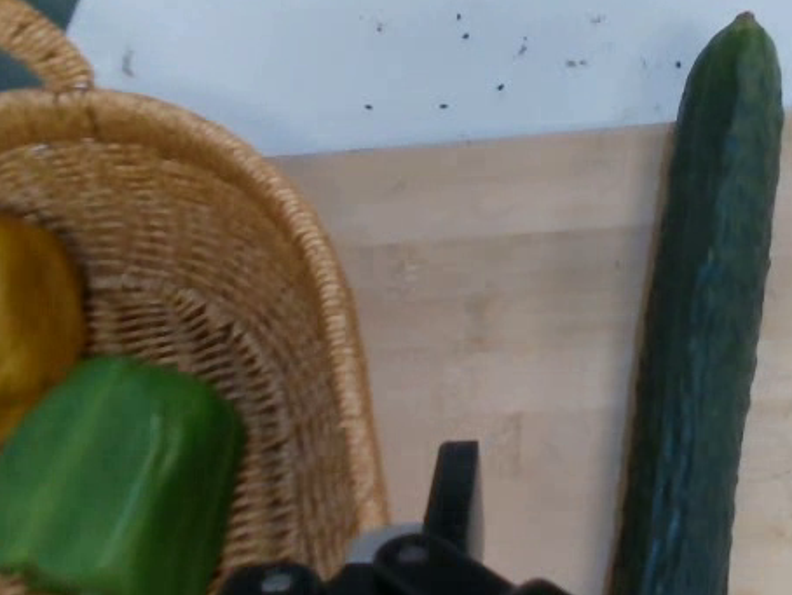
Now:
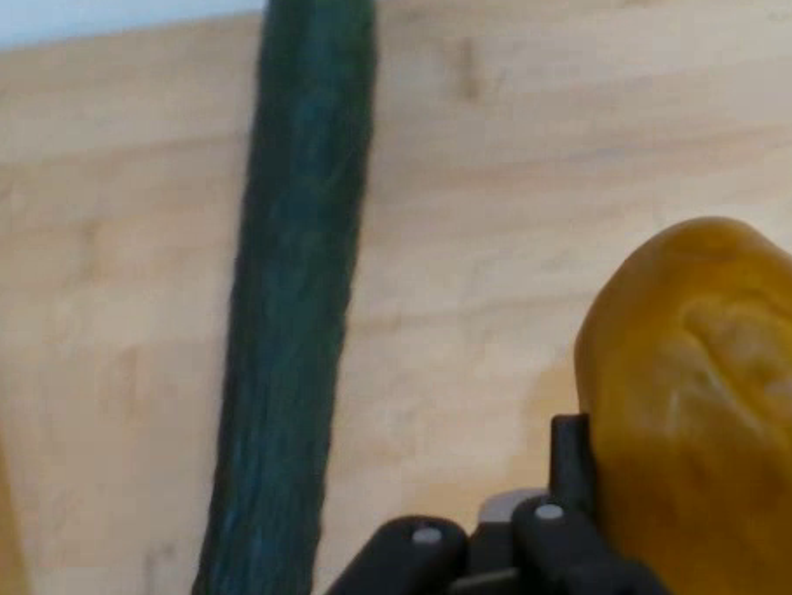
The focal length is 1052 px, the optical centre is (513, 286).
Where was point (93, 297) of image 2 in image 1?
[481, 364]
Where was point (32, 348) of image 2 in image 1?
[419, 407]
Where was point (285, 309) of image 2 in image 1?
[707, 369]
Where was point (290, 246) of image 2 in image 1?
[713, 311]
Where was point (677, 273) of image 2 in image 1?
out of view
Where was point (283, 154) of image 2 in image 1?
[706, 229]
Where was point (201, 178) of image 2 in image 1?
[590, 264]
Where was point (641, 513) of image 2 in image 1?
out of view
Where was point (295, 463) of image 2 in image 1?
[713, 523]
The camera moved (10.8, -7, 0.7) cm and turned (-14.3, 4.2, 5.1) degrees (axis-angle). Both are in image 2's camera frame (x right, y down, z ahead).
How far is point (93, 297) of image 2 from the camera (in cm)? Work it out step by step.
Match in image 1: (481, 364)
Lens distortion: small
Corrected for the turn = (481, 364) rotated by (14.3, -4.2, -5.1) degrees = (398, 105)
Parallax in x = 398 - 93 = 305 px
Pixels from centre = 398 - 513 = -115 px
Depth = (focal length × move right - pixels from centre × move ahead) / parallax = (1052 × 10.8 - (-115) × 0.7) / 305 = (11361.6 - (-80.5)) / 305 = 11442.1 / 305 = 37.5 cm
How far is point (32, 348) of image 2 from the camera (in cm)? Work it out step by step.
Match in image 1: (419, 407)
Lens distortion: small
Corrected for the turn = (419, 407) rotated by (14.3, -4.2, -5.1) degrees = (340, 155)
Parallax in x = 340 - 32 = 308 px
Pixels from centre = 340 - 513 = -173 px
Depth = (focal length × move right - pixels from centre × move ahead) / parallax = (1052 × 10.8 - (-173) × 0.7) / 308 = (11361.6 - (-121.1)) / 308 = 11482.7 / 308 = 37.3 cm
